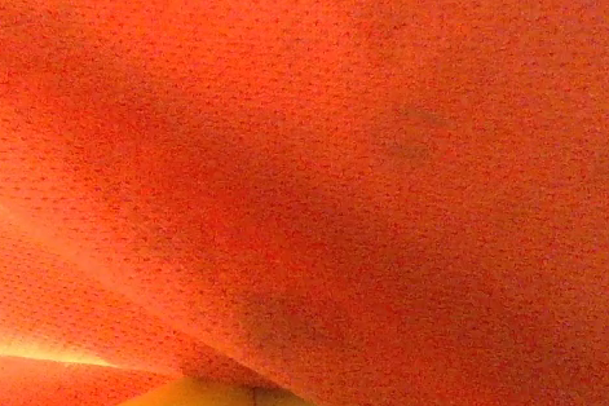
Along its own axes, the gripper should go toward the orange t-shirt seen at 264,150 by 0.1 cm right and 4.4 cm up.
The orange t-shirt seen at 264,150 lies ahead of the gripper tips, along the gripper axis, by 0.6 cm.
